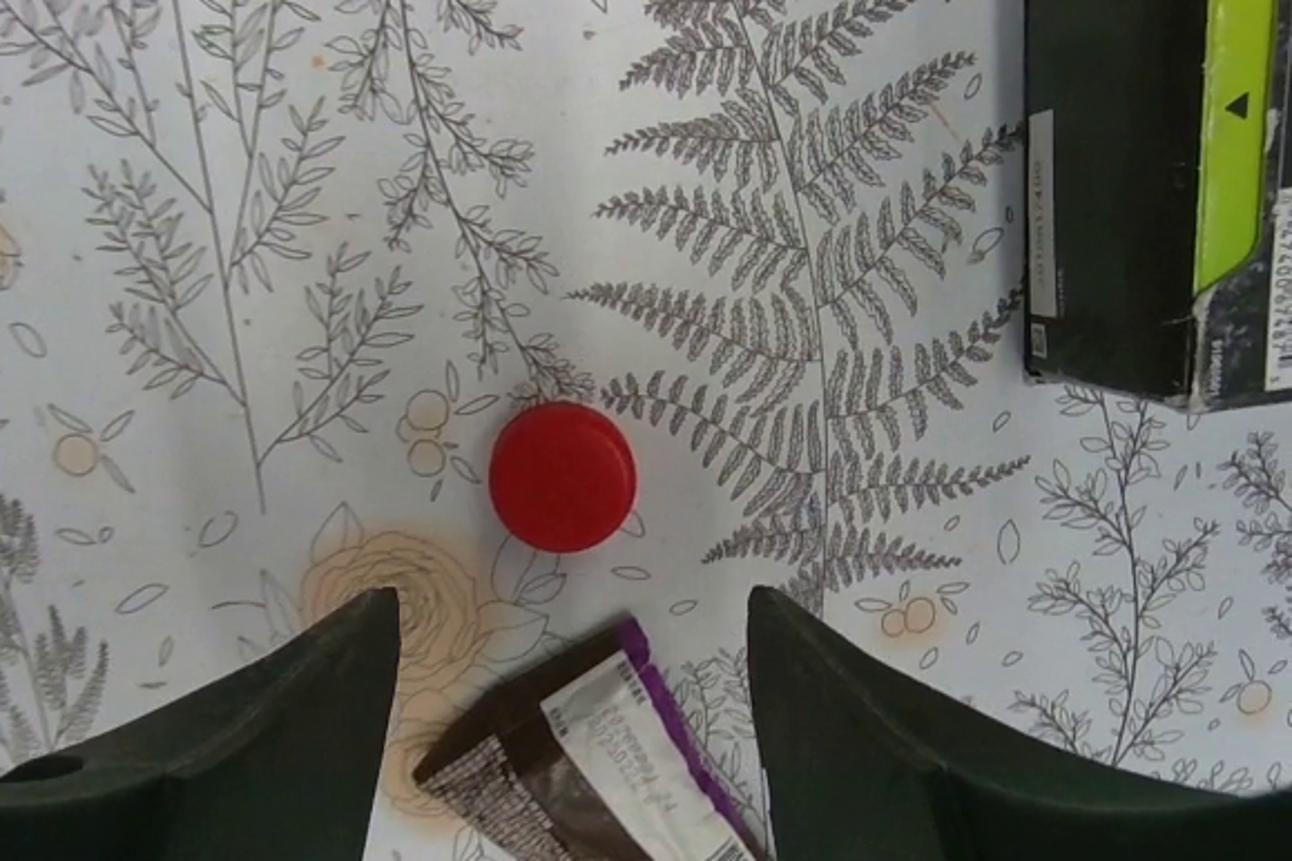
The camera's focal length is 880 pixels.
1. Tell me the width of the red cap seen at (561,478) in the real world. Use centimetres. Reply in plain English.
About 3.2 cm across.
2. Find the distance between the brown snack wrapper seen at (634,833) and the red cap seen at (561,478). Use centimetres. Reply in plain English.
About 8.2 cm apart.
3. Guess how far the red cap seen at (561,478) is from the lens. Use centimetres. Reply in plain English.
Estimated at 18.7 cm.
